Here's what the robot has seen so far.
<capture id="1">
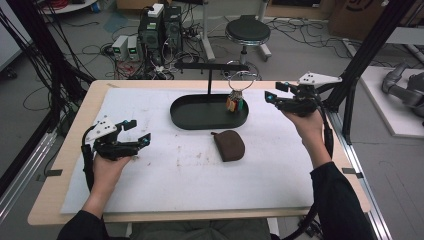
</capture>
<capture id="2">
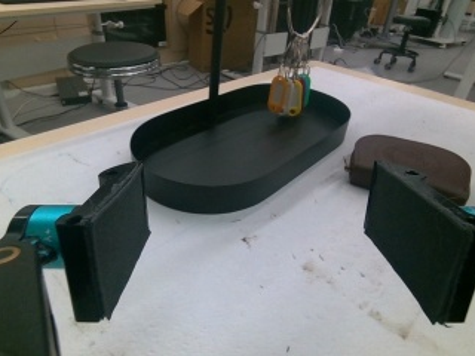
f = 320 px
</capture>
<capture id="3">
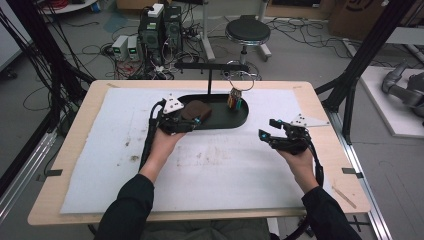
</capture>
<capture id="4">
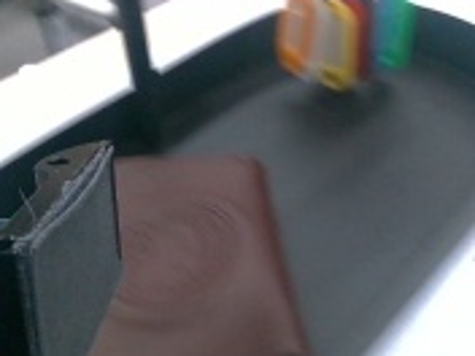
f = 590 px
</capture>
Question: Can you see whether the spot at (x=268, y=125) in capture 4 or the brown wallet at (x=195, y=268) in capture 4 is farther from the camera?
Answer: spot at (x=268, y=125) in capture 4

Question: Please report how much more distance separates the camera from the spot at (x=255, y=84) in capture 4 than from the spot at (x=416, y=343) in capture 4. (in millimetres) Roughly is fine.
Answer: 118

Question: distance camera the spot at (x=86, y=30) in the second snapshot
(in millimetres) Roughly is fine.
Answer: 1887

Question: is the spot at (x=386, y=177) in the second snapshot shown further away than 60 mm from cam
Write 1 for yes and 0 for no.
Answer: 1

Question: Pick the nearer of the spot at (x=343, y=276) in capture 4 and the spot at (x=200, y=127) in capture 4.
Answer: spot at (x=343, y=276) in capture 4

